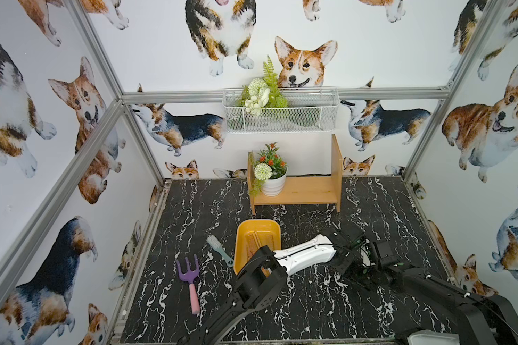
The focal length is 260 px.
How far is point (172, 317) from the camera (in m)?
0.84
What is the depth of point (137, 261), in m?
1.02
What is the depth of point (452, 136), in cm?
97.9
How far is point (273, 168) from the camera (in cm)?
97.1
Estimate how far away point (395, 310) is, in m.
0.85
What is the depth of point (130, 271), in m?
1.00
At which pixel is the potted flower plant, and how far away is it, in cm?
(270, 168), 96.0 cm
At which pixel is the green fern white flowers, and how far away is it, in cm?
(259, 93), 80.7 cm
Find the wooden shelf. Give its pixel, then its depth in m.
(264, 190), 1.032 m
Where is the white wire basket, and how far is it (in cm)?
(308, 109), 86.2 cm
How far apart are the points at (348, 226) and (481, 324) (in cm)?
64.3
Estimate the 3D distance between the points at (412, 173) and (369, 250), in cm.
67.0
